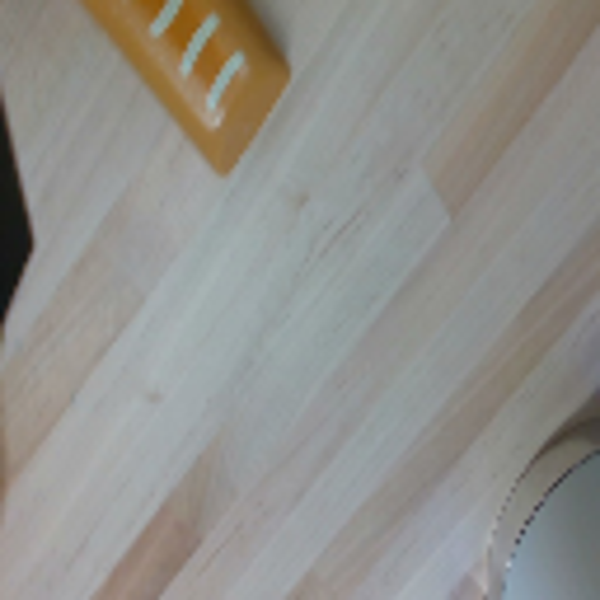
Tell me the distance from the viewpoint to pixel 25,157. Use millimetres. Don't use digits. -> Two hundred forty-six millimetres
